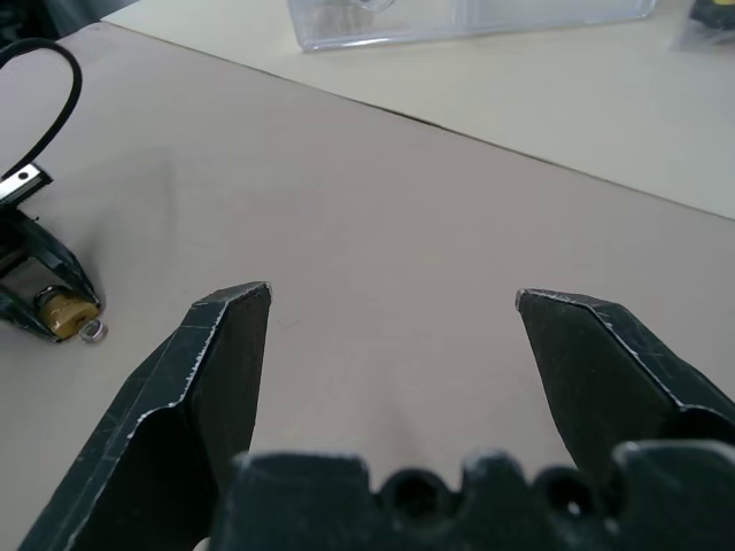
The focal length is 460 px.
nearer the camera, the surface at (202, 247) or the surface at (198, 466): surface at (198, 466)
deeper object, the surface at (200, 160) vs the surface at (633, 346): surface at (200, 160)
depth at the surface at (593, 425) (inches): 3
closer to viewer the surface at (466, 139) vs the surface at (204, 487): surface at (204, 487)
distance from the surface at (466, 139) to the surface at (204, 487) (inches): 11
